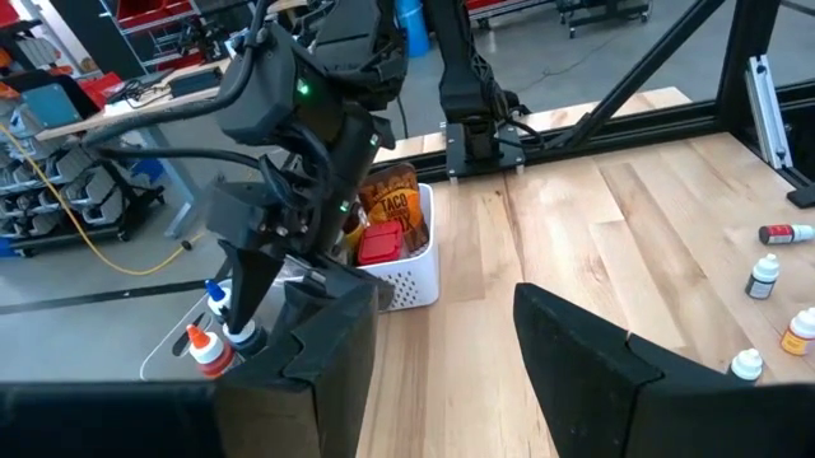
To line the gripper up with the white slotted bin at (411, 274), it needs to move 10 mm left.
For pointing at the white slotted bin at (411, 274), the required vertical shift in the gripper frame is down.
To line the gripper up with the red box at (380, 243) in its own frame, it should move 46 mm left and 116 mm down.
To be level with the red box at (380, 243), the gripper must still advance 338 mm.
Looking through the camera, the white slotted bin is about 450 mm away.
